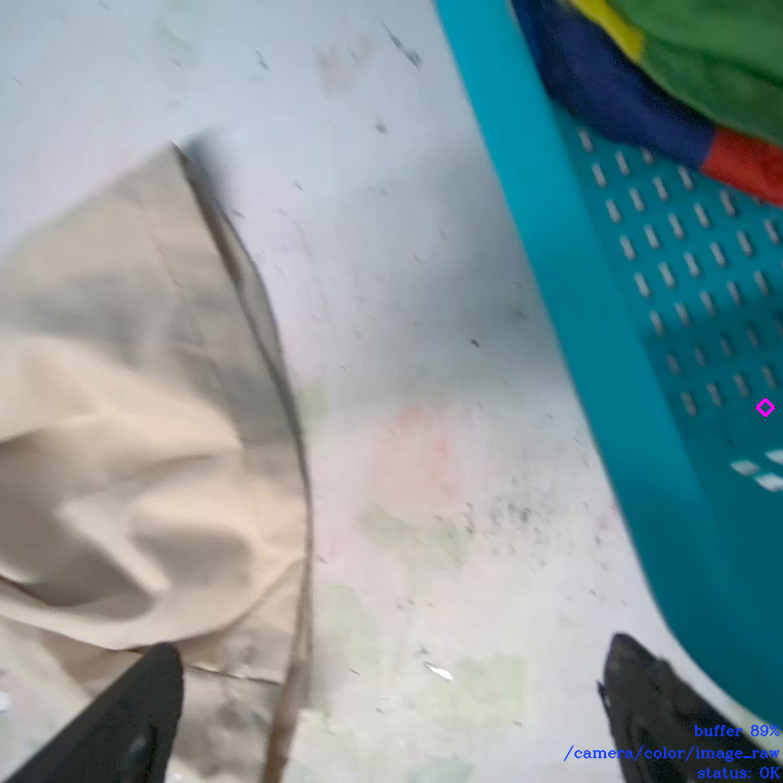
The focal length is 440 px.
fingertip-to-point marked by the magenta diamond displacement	5.4 inches right, then 0.7 inches up, then 3.1 inches forward
